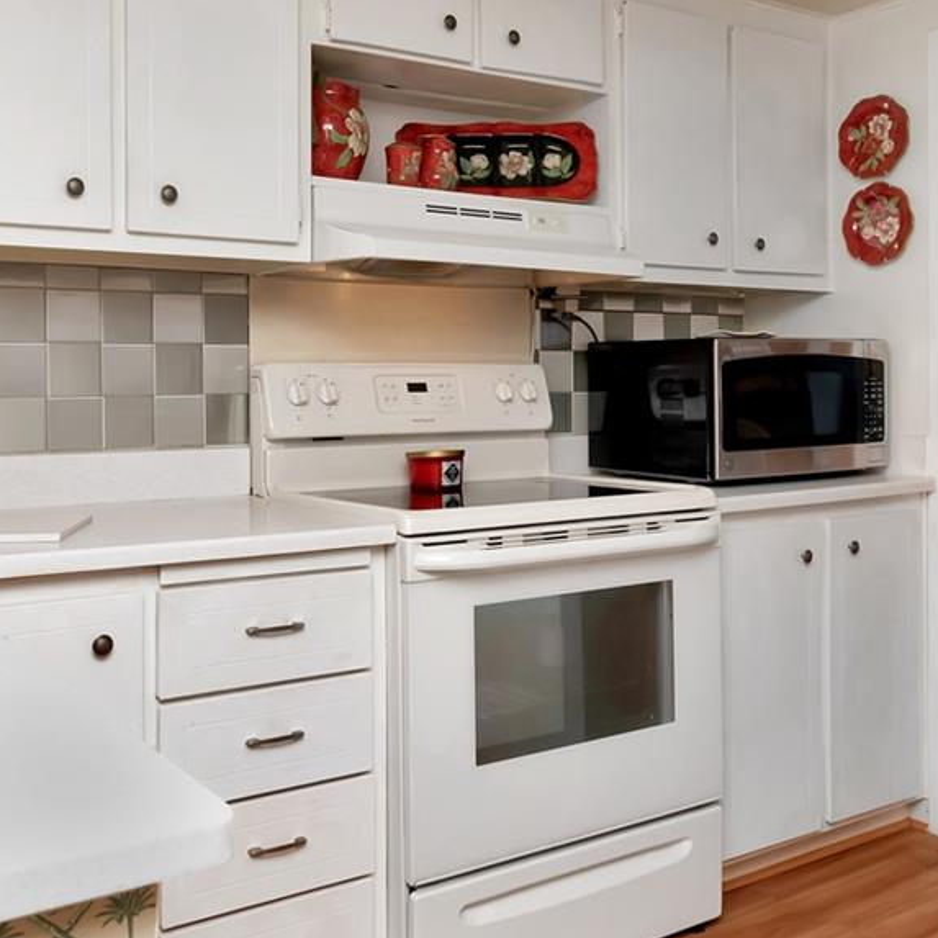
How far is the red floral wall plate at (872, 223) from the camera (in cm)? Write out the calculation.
Opposite edges: (877, 180), (877, 267)
Real size ≈ 24.0 cm
Size in pixels = 267 - 180 = 87 px
Focal length ≈ 1200 px
Depth = focal length * real size / size in pixels = 1200 * 24.0 / 87 = 331.0 cm
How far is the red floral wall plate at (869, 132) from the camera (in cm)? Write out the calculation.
Opposite edges: (873, 95), (873, 181)
Real size ≈ 23.7 cm
Size in pixels = 181 - 95 = 86 px
Depth = focal length * real size / size in pixels = 1200 * 23.7 / 86 = 330.7 cm
